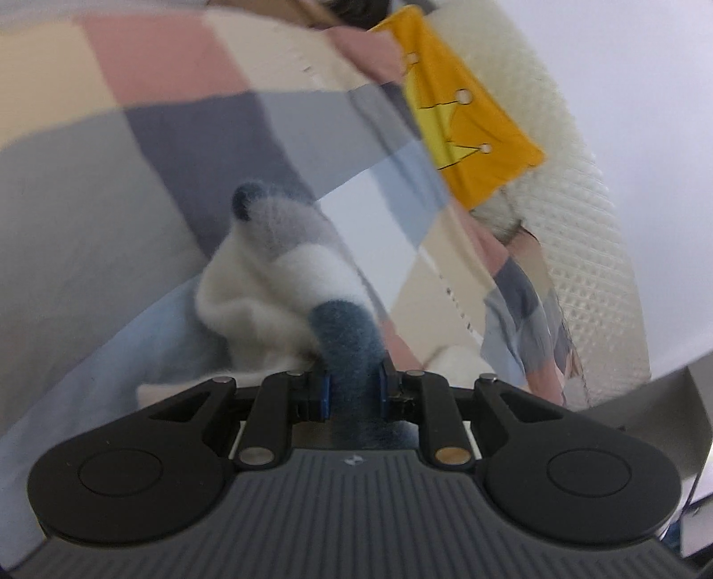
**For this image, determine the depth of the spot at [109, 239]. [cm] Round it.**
About 19 cm from the camera.

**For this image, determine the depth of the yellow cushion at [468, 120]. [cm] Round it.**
About 86 cm from the camera.

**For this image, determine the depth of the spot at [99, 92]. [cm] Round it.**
About 19 cm from the camera.

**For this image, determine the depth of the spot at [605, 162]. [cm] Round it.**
About 94 cm from the camera.

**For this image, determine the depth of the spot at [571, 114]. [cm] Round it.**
About 86 cm from the camera.

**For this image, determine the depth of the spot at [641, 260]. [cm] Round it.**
About 102 cm from the camera.

